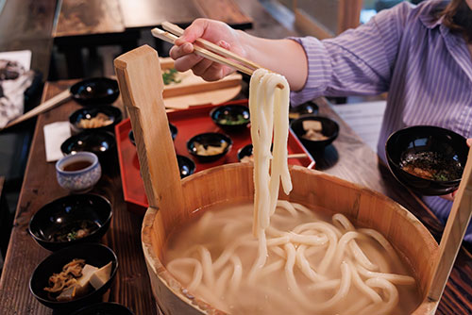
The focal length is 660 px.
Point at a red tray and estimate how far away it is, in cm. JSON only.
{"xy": [185, 132], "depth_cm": 122.8}
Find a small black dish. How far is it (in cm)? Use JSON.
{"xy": [57, 266], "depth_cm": 87.9}
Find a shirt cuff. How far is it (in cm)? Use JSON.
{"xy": [313, 71], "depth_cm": 116.8}
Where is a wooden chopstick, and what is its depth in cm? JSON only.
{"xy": [209, 50], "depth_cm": 84.8}
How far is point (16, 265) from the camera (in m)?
0.914
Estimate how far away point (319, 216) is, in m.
0.845
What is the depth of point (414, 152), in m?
0.989
